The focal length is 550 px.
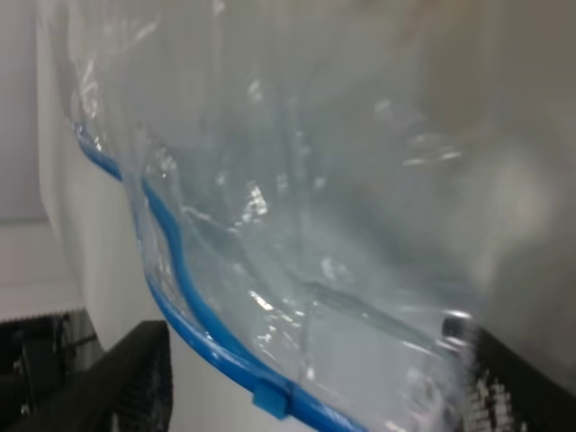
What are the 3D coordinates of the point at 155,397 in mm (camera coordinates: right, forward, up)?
(-22, 88, -29)

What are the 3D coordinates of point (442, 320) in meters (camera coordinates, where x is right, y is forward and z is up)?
(0.039, 0.141, -0.027)

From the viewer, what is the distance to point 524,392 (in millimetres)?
87

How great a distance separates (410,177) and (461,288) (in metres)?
0.03

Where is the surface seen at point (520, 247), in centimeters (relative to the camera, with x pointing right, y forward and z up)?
(5.1, 12.1, -0.7)

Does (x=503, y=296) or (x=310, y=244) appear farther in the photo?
(x=310, y=244)

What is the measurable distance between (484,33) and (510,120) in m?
0.02

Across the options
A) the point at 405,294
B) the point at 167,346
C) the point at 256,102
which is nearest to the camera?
the point at 167,346

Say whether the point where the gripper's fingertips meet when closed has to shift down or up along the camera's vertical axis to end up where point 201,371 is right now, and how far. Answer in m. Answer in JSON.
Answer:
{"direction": "down", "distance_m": 0.046}

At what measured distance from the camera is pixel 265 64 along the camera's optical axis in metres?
0.20

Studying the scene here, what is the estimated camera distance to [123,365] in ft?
0.31

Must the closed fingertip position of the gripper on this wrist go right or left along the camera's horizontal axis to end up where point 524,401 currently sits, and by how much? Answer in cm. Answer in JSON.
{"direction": "right", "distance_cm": 3.4}

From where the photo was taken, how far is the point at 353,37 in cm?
16.2

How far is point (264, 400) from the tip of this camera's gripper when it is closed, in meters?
0.03

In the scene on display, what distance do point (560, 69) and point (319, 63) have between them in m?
0.08

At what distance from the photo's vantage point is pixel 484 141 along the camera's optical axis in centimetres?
12.7

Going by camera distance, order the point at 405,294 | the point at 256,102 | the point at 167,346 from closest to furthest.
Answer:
the point at 167,346 → the point at 405,294 → the point at 256,102

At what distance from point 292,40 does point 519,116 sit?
94 mm

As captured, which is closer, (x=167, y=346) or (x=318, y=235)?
(x=167, y=346)

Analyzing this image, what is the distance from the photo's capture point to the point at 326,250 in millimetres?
181

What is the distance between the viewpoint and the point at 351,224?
0.559 ft

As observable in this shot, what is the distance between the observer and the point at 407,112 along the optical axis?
0.481 ft

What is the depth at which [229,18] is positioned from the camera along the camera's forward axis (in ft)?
0.73

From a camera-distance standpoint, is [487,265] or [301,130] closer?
[487,265]

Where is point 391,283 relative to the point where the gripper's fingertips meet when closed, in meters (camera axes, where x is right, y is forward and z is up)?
(0.027, 0.036, 0.011)

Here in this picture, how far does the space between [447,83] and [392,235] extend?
4.4 centimetres
